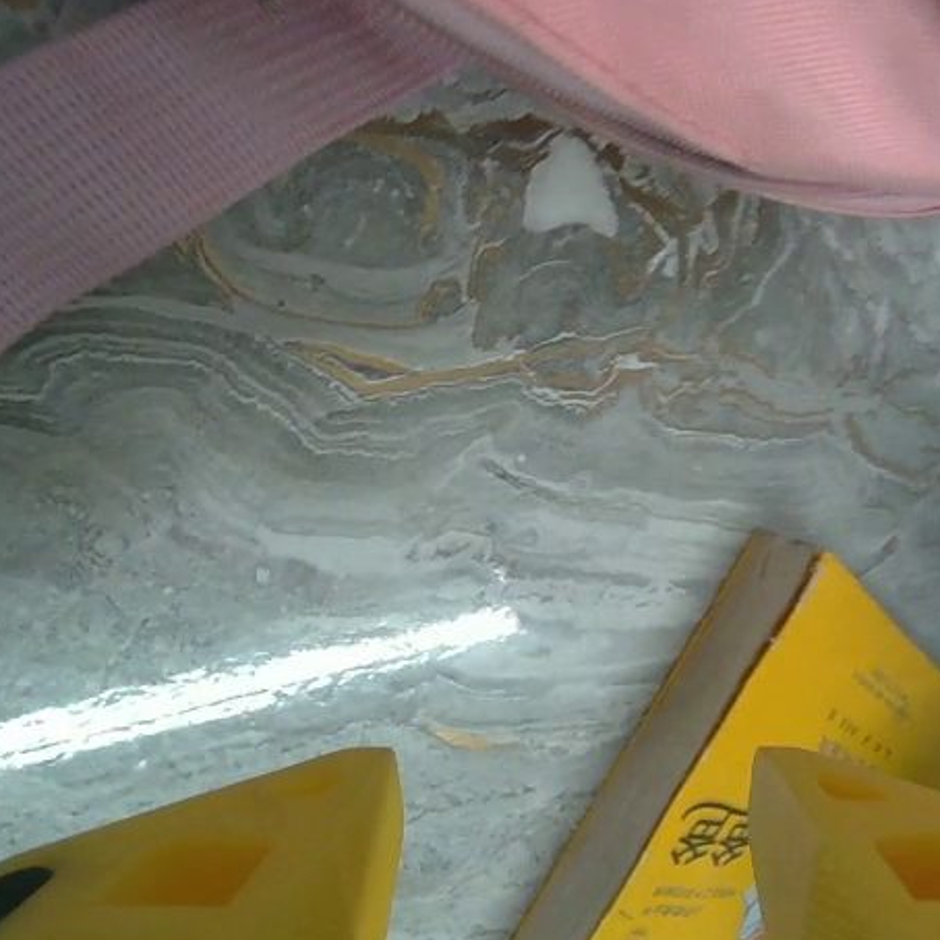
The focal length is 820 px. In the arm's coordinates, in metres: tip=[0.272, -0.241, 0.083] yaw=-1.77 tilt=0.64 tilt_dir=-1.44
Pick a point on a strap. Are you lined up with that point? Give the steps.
Strap: pixel (98, 177)
Going straight down, the gripper lands at: (353, 602)
Offset right in the image ≈ -0.034 m
Offset up in the image ≈ 0.071 m
Image right, in the arm's axes = (cos(yaw), sin(yaw)) = (cos(-1.77), sin(-1.77)) = (-0.198, -0.980)
Image up, in the arm's axes = (-sin(yaw), cos(yaw)) = (0.980, -0.198)
Move = offset right * image right + offset up * image up = -0.034 * (-0.198, -0.980) + 0.071 * (0.980, -0.198) = (0.076, 0.019) m
New position = tip + move = (0.272, -0.241) + (0.076, 0.019) = (0.348, -0.222) m
Distance to move = sqrt(0.076^2 + 0.019^2) = 0.078 m
Lined up (within 0.02 m)? 0.078 >= 0.02, so no
